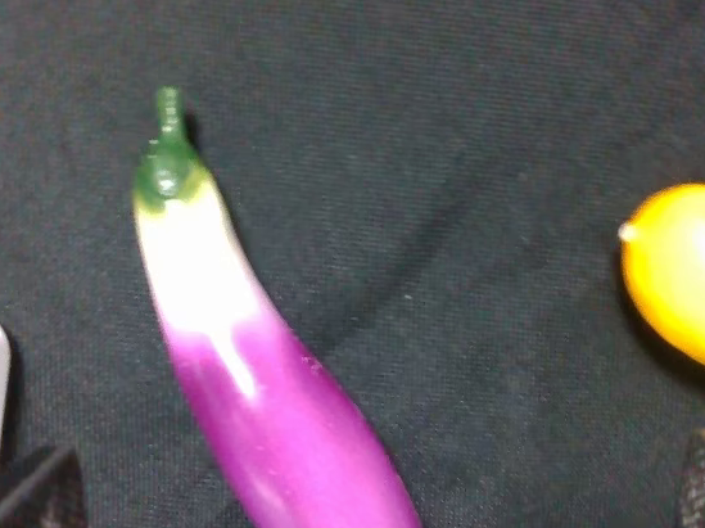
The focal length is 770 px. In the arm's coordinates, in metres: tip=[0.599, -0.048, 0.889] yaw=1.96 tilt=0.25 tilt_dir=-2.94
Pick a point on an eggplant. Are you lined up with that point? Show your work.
Eggplant: at (274, 432)
Going straight down, the gripper lands at: (350, 317)
Gap right in the picture ≈ -0.025 m
Gap up in the picture ≈ -0.027 m
Picture right, in the arm's axes = (cos(yaw), sin(yaw)) = (cos(1.96), sin(1.96)) = (-0.379, 0.925)
Picture up, in the arm's axes = (-sin(yaw), cos(yaw)) = (-0.925, -0.379)
Move = gap right · picture right + gap up · picture up = -0.025 · (-0.379, 0.925) + (-0.027) · (-0.925, -0.379) = (0.034, -0.013) m
Goal = tip + move = (0.599, -0.048) + (0.034, -0.013) = (0.633, -0.061) m
Distance to move = √(0.034² + (-0.013)²) = 0.036 m
Lined up (within 0.02 m)? 0.036 ≥ 0.02, so no
